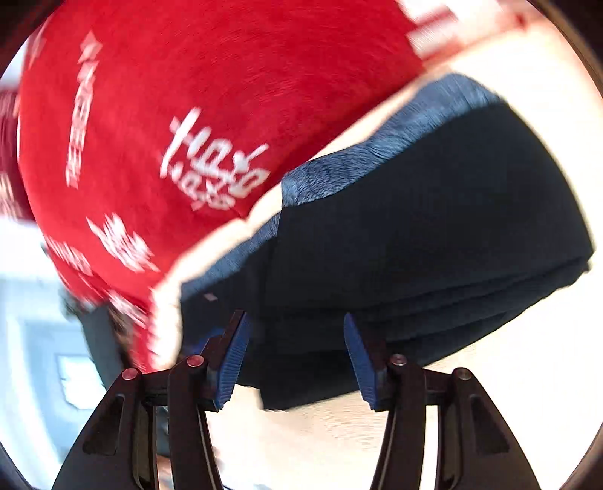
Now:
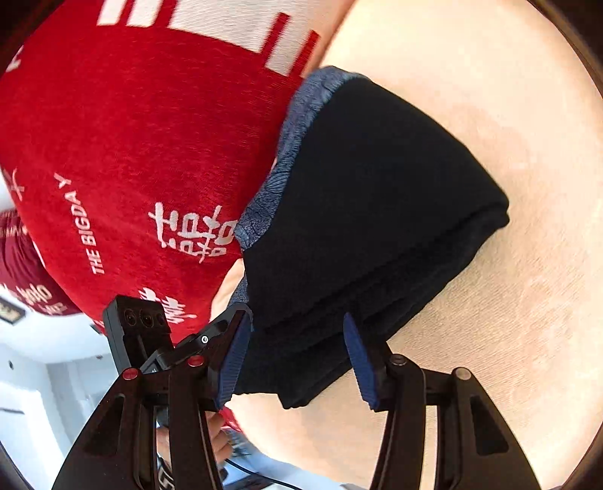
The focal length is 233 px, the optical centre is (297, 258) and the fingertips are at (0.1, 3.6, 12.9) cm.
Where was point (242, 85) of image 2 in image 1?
[380, 37]
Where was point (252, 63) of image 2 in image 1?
[400, 24]
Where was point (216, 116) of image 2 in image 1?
[333, 47]
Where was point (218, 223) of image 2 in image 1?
[248, 167]
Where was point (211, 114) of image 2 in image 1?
[330, 41]
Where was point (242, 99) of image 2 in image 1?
[371, 49]
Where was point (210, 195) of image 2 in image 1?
[265, 128]
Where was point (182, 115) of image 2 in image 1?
[298, 22]
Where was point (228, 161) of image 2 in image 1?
[313, 100]
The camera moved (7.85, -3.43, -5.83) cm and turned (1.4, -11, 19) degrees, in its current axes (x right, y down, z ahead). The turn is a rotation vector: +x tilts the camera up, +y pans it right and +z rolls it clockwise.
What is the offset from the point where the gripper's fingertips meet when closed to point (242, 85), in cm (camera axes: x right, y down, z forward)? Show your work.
Same point in image 1: (380, 37)
Lens distortion: too large to triangulate
Depth by eye ≈ 17.0 cm
Right of the camera ≈ -5.2 cm
Down from the camera ≈ -16.3 cm
Offset = (right, down, depth) - fingertips = (-5.2, -16.3, 17.0) - (0.1, 3.6, 12.9) = (-5.3, -19.9, 4.1) cm
Between the fingers? no
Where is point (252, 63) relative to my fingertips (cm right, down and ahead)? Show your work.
Same point in image 1: (400, 24)
Lens distortion: too large to triangulate
Depth by eye ≈ 15.2 cm
Right of the camera ≈ -4.1 cm
Down from the camera ≈ -17.7 cm
Offset = (right, down, depth) - fingertips = (-4.1, -17.7, 15.2) - (0.1, 3.6, 12.9) = (-4.2, -21.3, 2.3) cm
Between the fingers? no
